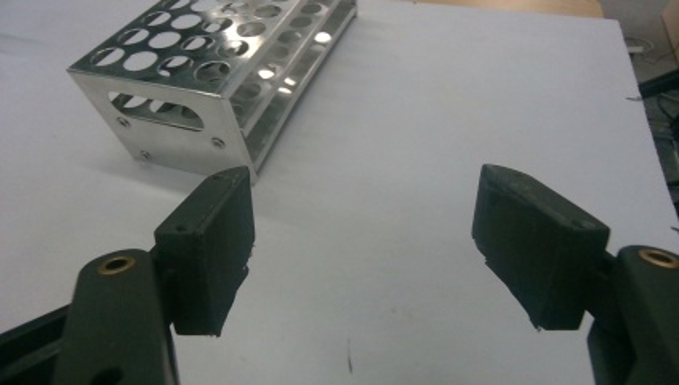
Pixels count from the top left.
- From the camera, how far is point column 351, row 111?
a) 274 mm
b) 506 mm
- a)
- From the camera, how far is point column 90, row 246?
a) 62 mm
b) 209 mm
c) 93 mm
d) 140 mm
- b)
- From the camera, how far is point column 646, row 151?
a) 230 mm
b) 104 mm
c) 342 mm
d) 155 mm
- a)
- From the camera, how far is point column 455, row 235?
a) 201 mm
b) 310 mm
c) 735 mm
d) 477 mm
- a)
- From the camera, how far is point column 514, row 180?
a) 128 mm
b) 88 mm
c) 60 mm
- b)
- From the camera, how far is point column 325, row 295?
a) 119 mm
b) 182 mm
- b)
